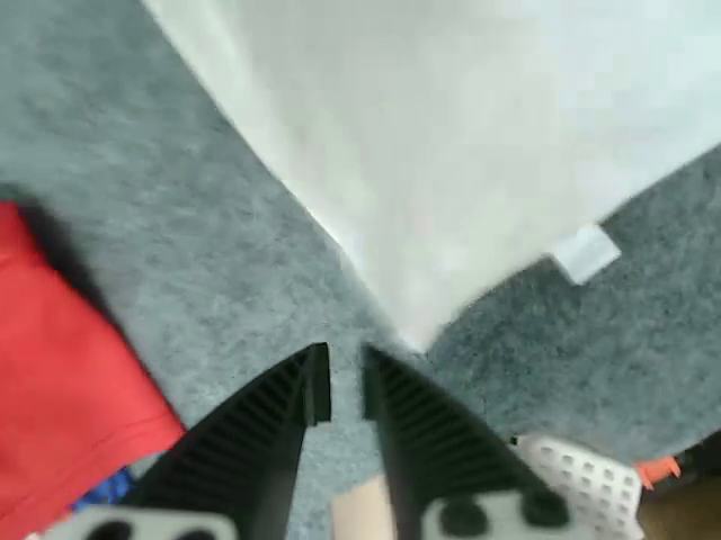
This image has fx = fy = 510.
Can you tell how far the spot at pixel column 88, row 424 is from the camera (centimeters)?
about 20.1 centimeters

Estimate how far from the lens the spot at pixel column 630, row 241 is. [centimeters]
about 19.0 centimeters

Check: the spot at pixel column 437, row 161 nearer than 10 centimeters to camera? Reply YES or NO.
NO

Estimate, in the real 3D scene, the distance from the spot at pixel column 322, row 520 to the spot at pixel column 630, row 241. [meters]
about 0.182 meters

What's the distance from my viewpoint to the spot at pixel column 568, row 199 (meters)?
about 0.182 meters

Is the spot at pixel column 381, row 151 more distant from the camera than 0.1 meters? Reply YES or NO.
YES

